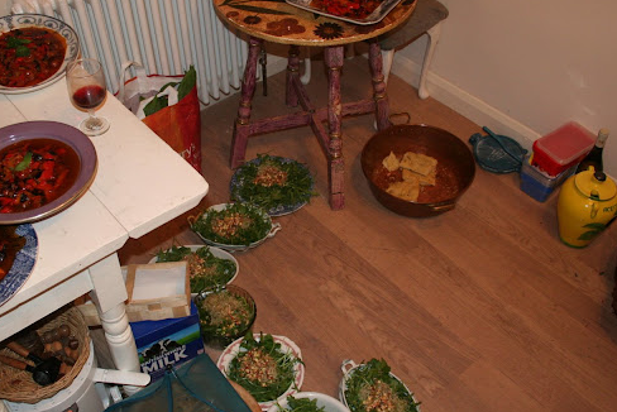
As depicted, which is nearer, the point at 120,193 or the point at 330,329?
the point at 120,193

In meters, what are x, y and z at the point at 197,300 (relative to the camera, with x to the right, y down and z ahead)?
(-0.42, 0.36, 2.26)

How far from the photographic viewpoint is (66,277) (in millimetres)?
1360

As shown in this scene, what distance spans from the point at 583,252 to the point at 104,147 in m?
2.12

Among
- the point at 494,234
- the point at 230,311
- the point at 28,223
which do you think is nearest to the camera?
the point at 28,223

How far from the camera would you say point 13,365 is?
1722 mm

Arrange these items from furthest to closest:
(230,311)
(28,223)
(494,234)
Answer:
(494,234)
(230,311)
(28,223)

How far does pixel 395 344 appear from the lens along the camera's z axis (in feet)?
7.76

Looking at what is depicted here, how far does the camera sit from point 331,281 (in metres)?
2.54

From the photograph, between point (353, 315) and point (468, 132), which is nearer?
point (353, 315)

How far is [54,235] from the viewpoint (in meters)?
1.39

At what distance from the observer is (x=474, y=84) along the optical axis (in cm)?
320

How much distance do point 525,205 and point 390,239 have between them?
27.5 inches

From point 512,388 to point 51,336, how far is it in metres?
1.64

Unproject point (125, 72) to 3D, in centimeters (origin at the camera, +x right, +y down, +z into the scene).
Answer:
(-81, -59, 260)

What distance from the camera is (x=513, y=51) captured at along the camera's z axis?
2934 mm

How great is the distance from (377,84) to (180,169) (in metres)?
1.53

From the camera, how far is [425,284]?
256 cm

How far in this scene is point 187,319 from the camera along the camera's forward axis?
196cm

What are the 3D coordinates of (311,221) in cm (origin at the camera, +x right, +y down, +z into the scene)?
(1, 7, 275)

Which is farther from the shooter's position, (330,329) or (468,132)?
(468,132)

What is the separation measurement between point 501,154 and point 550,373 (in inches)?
45.7

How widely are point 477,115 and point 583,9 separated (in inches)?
31.2
